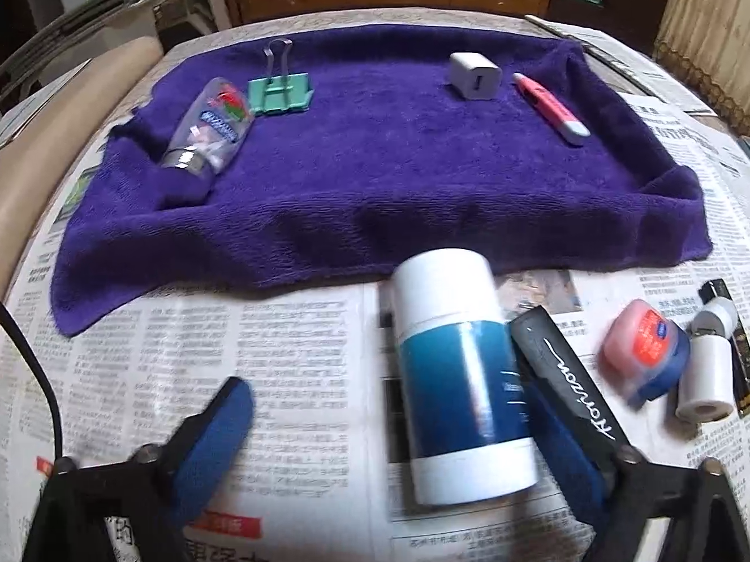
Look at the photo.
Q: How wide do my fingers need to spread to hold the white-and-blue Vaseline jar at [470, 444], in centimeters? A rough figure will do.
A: 3 cm
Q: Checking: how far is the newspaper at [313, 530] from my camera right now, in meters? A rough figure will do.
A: 0.09 m
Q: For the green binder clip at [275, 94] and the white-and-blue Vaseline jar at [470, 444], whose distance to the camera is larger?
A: the green binder clip
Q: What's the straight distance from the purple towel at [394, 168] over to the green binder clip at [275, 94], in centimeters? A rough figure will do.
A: 11 cm
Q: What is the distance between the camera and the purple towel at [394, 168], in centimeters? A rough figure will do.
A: 17 cm
